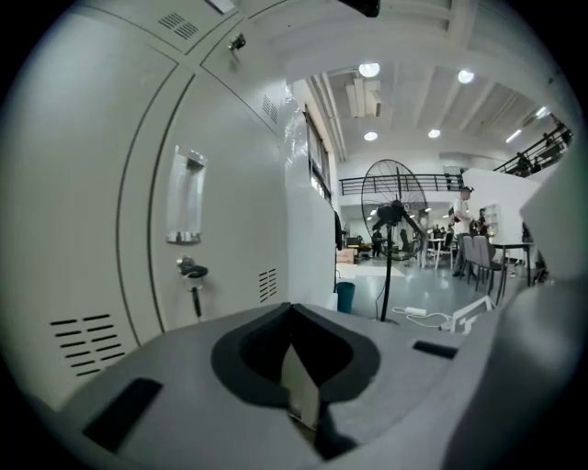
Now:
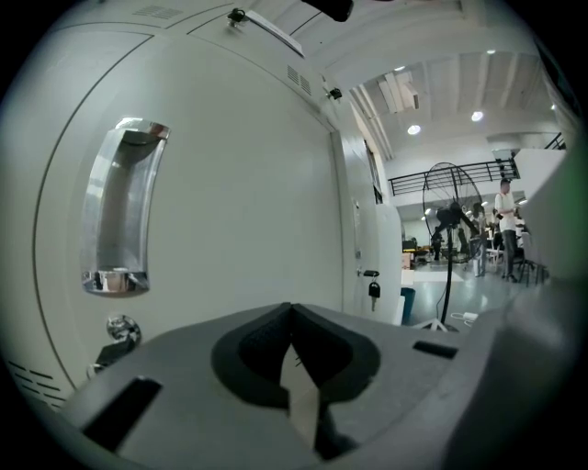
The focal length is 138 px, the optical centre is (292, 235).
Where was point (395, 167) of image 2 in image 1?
[347, 169]
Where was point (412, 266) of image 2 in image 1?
[355, 261]
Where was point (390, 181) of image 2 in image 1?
[340, 181]
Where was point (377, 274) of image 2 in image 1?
[199, 274]
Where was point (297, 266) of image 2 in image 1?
out of view
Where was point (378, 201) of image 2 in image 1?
[327, 199]
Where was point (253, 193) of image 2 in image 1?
out of view
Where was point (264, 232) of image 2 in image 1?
out of view
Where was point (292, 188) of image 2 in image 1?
out of view
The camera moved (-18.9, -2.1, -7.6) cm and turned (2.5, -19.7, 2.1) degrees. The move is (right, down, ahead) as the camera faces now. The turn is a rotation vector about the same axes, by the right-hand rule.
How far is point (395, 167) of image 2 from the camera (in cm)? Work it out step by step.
Match in image 1: (347, 169)
Lens distortion: too large to triangulate
Depth by eye ≈ 471.1 cm
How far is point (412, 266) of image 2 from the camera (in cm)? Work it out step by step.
Match in image 1: (355, 261)
Lens distortion: too large to triangulate
Depth by eye ≈ 340.2 cm
